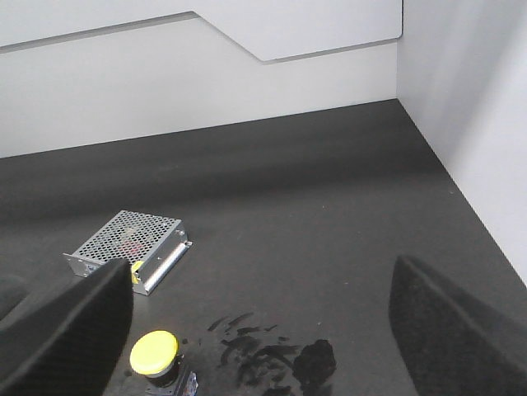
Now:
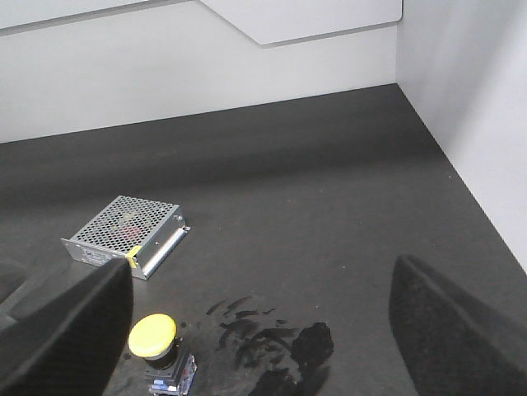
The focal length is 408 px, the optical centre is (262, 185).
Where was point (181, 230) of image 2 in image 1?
[183, 245]
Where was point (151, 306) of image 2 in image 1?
[152, 322]
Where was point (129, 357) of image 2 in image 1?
[130, 374]
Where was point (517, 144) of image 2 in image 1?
[517, 161]
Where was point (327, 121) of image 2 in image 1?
[328, 136]
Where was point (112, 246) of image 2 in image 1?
hidden
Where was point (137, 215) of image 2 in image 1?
[139, 230]
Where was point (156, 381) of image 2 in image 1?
out of view
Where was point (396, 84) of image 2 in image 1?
[396, 99]
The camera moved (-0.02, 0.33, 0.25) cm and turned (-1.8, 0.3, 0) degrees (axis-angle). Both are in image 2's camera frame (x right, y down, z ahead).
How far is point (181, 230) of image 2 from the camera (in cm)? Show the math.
Match in image 1: (183, 245)
Lens distortion: small
Corrected for the turn = (183, 245) rotated by (1.8, -0.3, 0) degrees = (181, 232)
Shift in y = 232 - 230 = 2 px, too small to triangulate
Depth ≈ 54.9 cm
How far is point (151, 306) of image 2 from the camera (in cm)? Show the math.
Match in image 1: (152, 322)
Lens distortion: small
Corrected for the turn = (152, 322) rotated by (1.8, -0.3, 0) degrees = (151, 308)
Shift in y = 308 - 306 = 2 px, too small to triangulate
Depth ≈ 46.2 cm
